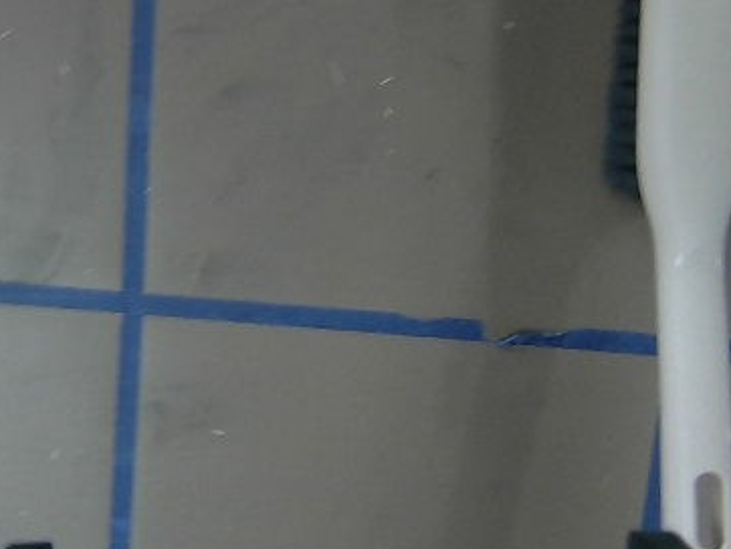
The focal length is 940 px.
Euclidean pixel 1,499–pixel 332,503 (centimetres): 15
distance between pixel 653,354 and pixel 299,178 (centimetres): 17
pixel 332,503 depth from viewpoint (centimetres): 43
estimated depth of pixel 51,461 (centimetres): 41
